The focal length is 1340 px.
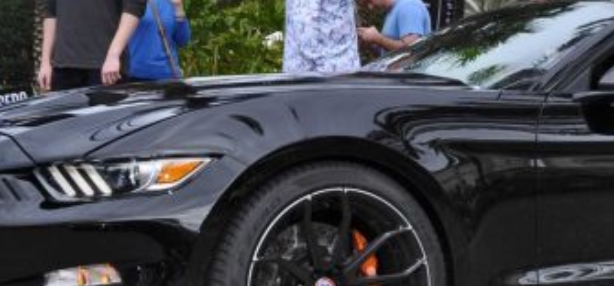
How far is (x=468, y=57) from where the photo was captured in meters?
4.89

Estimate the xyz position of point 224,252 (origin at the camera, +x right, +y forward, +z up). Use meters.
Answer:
(-0.23, 3.87, -0.31)

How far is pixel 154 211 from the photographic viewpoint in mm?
3801

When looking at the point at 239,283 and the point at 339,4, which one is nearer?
the point at 239,283

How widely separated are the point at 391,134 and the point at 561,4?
133cm

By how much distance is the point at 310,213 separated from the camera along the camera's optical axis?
3986 millimetres

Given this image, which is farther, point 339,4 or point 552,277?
point 339,4

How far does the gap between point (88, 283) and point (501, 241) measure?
1286 mm

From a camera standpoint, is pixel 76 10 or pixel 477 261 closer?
pixel 477 261

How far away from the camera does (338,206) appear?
403 cm

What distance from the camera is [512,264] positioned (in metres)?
4.25

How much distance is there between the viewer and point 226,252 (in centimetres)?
386

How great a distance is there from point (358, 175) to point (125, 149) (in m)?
0.69

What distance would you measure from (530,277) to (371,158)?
0.68m

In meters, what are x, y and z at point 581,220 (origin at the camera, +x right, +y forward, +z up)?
(0.90, 4.34, -0.25)

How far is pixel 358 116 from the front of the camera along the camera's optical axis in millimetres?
4065

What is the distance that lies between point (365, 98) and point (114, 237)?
88 cm

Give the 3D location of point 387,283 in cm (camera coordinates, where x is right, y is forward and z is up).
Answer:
(24, 405, -42)

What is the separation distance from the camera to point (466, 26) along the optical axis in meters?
5.38

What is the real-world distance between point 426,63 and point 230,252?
1.49 meters

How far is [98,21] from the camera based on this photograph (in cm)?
699
